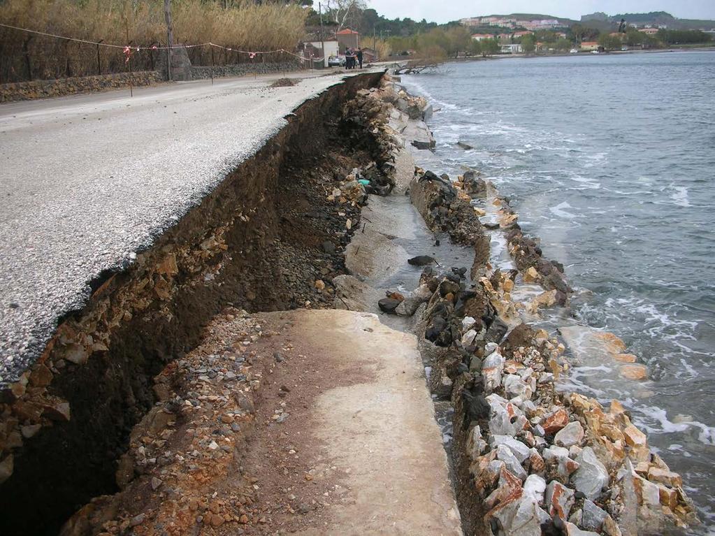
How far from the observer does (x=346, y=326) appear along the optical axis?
18.2 ft

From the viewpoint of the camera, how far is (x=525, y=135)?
24.4m

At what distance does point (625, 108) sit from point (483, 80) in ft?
114

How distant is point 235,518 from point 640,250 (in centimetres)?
972

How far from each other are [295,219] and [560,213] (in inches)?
284

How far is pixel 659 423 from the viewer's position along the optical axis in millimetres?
5562

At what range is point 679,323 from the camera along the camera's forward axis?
7.82 metres

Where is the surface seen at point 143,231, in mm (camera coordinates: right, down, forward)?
(-1576, -268, 4430)

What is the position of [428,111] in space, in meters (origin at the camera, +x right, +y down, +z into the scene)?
(3.42, -7.58, 29.09)

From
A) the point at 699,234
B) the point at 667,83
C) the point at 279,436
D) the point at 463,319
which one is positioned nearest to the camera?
the point at 279,436

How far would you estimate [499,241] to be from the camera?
34.5ft

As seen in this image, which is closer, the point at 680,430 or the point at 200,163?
the point at 680,430

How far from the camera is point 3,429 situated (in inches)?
102

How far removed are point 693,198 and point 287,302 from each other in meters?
12.6

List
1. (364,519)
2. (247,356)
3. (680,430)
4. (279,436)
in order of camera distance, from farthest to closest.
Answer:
(680,430) > (247,356) > (279,436) > (364,519)

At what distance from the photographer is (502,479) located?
3832mm

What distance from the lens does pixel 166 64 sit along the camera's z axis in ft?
78.0

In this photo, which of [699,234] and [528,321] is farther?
[699,234]

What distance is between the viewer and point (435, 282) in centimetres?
755

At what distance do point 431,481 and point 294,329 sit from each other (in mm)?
2098

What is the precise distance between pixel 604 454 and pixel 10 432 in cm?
379

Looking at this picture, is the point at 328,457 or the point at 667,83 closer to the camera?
the point at 328,457

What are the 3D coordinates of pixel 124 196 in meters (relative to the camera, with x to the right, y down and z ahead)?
(-2.05, -0.63, 5.29)
